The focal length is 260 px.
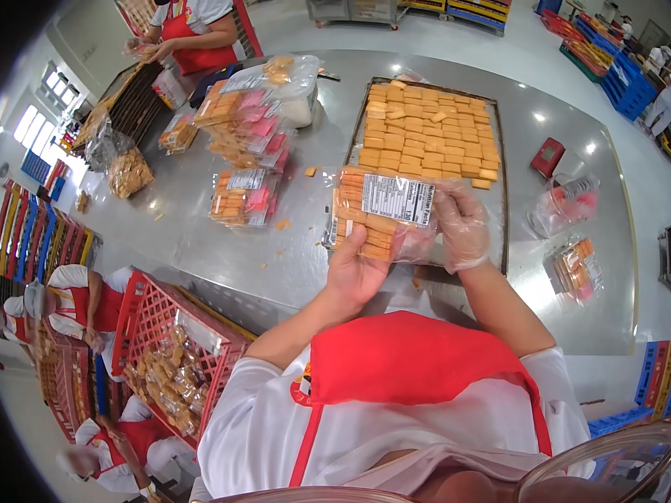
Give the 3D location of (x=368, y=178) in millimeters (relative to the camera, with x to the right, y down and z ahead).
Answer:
(36, -82, 281)

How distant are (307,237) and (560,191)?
0.528 meters

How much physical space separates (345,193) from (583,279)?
0.489 metres

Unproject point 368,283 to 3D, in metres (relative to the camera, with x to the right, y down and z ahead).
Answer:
(0.042, 0.041, 0.328)

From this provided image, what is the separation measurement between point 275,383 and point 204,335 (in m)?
0.941

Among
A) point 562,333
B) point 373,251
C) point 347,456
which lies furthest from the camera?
point 562,333

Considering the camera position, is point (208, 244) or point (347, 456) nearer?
point (347, 456)

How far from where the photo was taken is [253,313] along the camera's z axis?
1380 mm

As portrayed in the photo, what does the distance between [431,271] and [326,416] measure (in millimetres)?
328

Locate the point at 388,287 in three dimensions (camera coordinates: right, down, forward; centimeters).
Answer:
(9.6, 6.6, 45.5)

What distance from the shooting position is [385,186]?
0.904ft

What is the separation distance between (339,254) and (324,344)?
109mm

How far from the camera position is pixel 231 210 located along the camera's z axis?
0.466 metres

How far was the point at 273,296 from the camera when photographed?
0.477 meters

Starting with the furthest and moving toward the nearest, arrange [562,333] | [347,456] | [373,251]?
[562,333], [373,251], [347,456]

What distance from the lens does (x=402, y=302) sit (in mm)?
436

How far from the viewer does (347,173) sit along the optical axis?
0.948ft

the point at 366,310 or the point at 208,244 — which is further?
the point at 208,244

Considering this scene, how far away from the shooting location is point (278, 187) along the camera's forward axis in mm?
512

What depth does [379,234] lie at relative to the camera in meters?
0.302

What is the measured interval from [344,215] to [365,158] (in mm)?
201

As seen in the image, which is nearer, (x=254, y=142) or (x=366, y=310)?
(x=254, y=142)

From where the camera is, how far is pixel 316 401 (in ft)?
0.671
